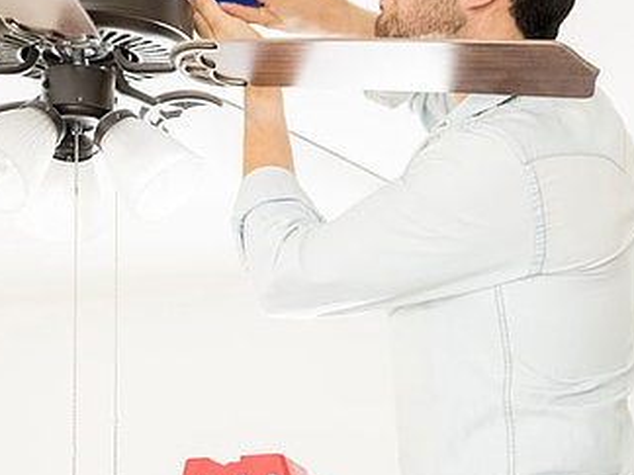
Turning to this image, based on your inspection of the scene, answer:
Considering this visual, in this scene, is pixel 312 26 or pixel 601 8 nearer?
pixel 312 26

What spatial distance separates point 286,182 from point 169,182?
470 mm

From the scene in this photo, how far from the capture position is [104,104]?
2.20 metres

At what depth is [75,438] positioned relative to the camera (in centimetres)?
424

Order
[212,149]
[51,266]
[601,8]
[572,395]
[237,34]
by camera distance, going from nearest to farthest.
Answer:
[572,395], [237,34], [601,8], [212,149], [51,266]

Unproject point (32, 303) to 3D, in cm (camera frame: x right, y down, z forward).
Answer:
(-85, 20, 457)

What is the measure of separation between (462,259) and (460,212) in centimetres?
5

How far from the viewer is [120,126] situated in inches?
83.9

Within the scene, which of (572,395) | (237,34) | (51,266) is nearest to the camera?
(572,395)

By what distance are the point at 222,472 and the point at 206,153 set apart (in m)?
1.58

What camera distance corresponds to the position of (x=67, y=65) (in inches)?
86.1

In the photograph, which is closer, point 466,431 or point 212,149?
point 466,431

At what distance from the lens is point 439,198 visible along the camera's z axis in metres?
1.53

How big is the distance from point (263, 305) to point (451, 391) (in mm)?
220

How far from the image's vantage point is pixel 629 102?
10.8ft

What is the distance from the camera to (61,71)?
218cm

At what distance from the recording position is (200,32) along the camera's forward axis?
207 cm

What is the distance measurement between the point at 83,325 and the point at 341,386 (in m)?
0.82

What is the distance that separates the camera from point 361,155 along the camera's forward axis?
353cm

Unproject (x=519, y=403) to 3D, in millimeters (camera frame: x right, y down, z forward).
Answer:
(197, 163, 1529)

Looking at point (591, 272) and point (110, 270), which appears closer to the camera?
point (591, 272)

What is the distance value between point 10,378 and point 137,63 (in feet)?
8.10

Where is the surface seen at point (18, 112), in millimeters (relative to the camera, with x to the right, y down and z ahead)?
(-407, -171, 2104)
